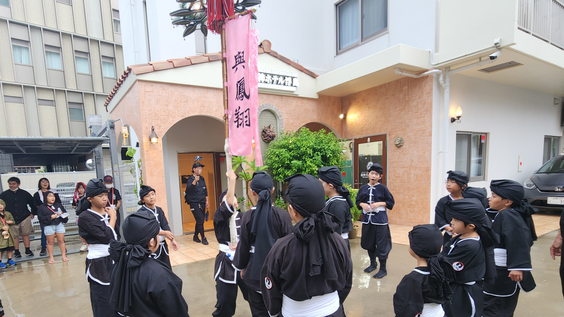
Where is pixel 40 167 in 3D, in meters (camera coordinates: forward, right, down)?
(12.31, -12.35, 0.48)

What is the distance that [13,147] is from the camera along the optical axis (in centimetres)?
566

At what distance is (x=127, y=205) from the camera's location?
6546 millimetres

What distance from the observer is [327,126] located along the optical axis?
28.3 ft

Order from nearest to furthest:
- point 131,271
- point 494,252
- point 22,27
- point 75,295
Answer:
point 131,271
point 494,252
point 75,295
point 22,27

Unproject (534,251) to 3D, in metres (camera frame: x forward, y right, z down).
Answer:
(5.89, 4.46, 1.65)

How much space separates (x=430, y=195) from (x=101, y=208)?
6.61m

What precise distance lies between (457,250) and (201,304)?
2.90 m

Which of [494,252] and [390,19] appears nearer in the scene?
[494,252]

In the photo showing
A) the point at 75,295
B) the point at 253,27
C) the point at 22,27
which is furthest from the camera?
the point at 22,27

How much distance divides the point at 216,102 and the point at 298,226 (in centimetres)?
528

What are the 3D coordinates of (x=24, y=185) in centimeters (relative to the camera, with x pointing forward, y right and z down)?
(791, -851, 90)

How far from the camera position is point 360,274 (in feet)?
15.2

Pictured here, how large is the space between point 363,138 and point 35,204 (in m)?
8.23

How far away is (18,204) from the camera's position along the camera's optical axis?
488cm

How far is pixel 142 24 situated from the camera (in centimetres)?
814

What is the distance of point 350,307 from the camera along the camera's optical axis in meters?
3.63

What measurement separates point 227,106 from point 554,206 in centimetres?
913

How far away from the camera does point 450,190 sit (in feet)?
12.0

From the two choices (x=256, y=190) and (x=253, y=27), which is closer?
(x=256, y=190)

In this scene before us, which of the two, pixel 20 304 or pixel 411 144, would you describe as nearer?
pixel 20 304

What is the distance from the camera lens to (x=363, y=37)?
8.10m

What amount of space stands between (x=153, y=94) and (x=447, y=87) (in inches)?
254
